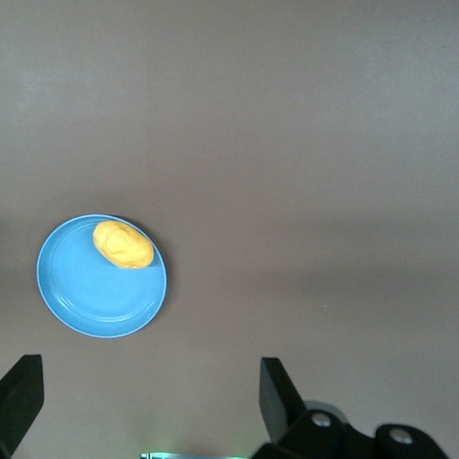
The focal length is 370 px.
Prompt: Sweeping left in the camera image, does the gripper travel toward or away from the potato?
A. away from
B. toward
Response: B

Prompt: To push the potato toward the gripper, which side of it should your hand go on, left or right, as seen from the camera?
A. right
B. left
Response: B

